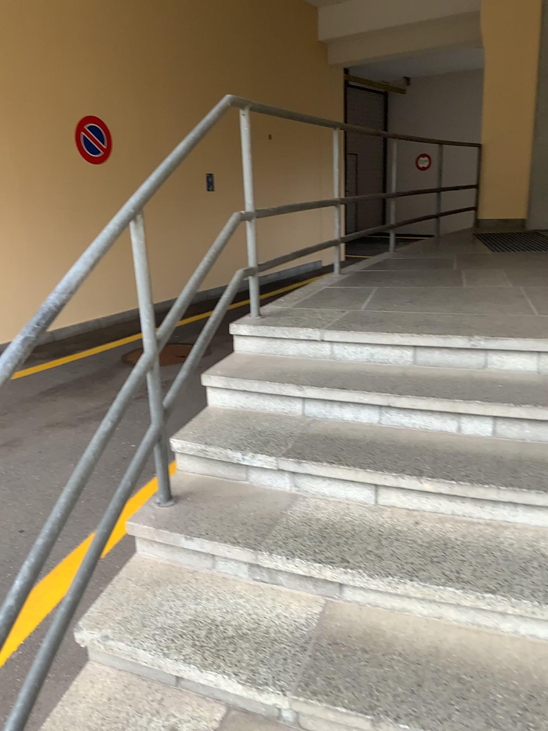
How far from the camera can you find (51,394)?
453 cm

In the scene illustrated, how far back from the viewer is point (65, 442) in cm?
385

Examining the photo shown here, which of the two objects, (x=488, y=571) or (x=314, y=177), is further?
(x=314, y=177)

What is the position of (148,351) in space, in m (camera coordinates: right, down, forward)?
(-0.40, -0.02, 1.97)

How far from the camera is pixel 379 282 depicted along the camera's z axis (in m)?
3.73

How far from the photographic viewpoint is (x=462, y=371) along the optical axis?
233 centimetres

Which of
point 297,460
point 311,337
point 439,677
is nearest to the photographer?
point 439,677

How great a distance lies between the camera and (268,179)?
3.09 meters

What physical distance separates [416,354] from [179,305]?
1.00 m

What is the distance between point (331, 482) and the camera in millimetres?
2041

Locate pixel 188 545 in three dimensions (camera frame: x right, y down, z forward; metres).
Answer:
(-0.27, 0.59, 1.90)

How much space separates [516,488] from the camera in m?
1.80

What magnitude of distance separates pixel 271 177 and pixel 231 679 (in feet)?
7.77

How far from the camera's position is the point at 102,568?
1877mm

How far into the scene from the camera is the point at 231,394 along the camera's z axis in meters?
2.44

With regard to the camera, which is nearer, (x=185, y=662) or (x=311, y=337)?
(x=185, y=662)

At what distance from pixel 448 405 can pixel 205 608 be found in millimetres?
1087

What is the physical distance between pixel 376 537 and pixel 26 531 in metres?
1.83

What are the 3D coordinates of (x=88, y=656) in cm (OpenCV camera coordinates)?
(-51, 84, 169)

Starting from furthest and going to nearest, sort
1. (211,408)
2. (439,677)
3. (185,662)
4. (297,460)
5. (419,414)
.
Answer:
(211,408)
(419,414)
(297,460)
(185,662)
(439,677)

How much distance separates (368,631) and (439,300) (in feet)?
6.15

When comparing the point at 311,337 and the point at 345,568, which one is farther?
the point at 311,337

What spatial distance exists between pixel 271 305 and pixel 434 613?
5.51 feet
